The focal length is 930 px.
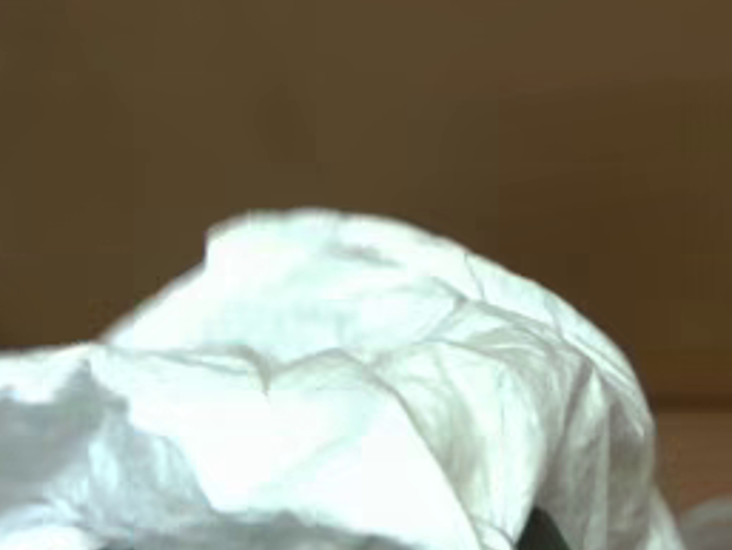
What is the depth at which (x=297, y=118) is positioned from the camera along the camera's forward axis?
0.32 meters

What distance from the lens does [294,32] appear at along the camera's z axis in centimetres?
28.9

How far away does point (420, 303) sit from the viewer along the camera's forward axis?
118 millimetres

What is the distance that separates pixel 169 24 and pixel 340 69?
55 millimetres

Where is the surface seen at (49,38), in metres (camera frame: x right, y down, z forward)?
(-0.101, -0.077, 0.309)

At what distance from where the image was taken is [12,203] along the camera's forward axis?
392 millimetres

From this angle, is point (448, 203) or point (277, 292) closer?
point (277, 292)

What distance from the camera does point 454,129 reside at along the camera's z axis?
1.036 ft

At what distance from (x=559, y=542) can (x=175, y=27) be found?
0.813 feet

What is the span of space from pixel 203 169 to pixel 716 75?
18.9cm

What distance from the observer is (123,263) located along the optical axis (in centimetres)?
41.6

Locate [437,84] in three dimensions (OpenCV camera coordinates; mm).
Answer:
(24, -62, 299)

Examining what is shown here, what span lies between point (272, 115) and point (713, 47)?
5.88 inches

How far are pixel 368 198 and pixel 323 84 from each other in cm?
5.8

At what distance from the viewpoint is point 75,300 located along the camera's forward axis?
444 mm

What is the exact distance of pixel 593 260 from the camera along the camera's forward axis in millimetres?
354

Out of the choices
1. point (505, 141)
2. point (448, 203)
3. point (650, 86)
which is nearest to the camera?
point (650, 86)

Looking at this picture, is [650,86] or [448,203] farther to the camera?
[448,203]

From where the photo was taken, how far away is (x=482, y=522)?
0.284ft

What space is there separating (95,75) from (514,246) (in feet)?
0.53

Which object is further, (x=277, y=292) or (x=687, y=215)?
(x=687, y=215)

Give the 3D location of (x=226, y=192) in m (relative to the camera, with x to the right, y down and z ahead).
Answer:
(-0.052, -0.032, 0.367)

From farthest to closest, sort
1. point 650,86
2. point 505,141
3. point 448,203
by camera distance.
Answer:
point 448,203, point 505,141, point 650,86
